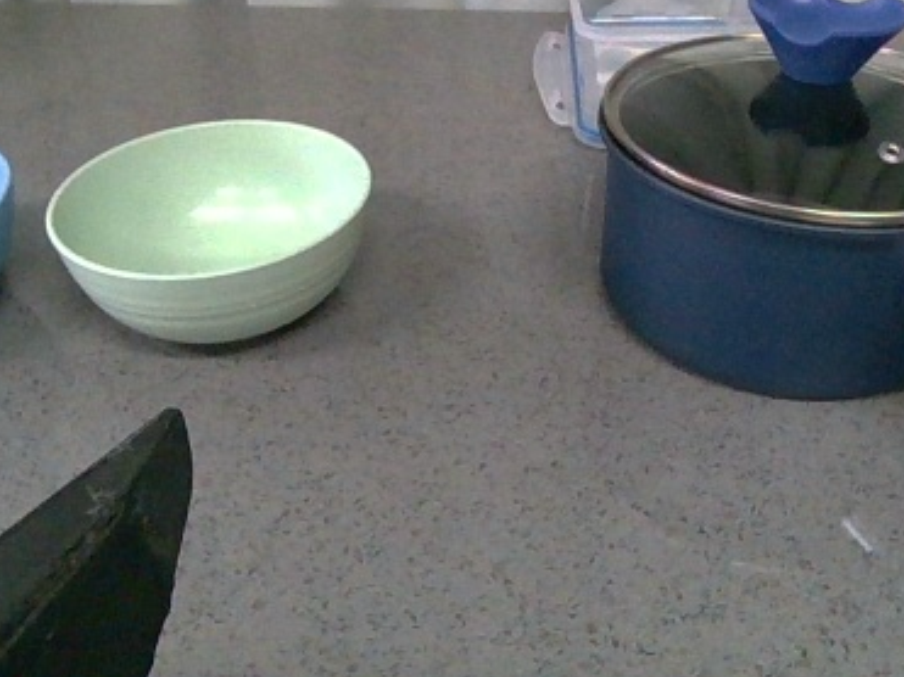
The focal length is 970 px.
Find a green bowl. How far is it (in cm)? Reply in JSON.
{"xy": [205, 232], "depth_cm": 46.6}
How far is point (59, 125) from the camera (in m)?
0.60
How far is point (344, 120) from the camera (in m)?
0.60
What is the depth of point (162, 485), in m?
0.09
